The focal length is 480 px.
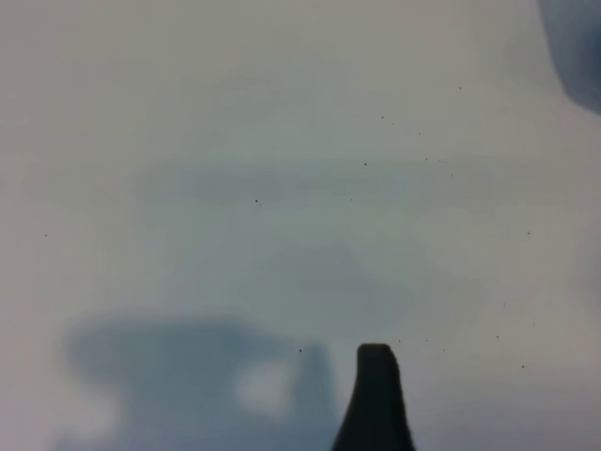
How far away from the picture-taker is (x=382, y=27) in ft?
1.347

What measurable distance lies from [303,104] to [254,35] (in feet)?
0.254

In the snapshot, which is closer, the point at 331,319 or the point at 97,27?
the point at 331,319

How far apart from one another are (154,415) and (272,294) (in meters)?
0.094

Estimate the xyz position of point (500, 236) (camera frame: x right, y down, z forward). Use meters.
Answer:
(0.129, 0.015, 0.324)

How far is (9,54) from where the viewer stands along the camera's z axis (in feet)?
1.222

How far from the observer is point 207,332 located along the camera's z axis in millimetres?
293

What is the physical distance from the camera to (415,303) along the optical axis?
302 millimetres

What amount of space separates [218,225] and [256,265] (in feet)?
0.128

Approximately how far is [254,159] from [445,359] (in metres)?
0.182

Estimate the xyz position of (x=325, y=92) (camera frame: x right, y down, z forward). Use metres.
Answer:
(0.015, -0.094, 0.379)

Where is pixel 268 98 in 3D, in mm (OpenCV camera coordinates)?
(-29, -88, 373)

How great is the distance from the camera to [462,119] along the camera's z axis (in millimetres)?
364

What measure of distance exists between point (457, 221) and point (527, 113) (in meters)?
0.112

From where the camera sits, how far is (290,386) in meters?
0.279

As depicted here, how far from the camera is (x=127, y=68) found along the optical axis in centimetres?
37.7

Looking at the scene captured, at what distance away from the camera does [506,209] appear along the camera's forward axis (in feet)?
1.091

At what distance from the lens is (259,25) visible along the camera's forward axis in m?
0.398

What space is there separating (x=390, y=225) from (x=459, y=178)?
0.207 feet
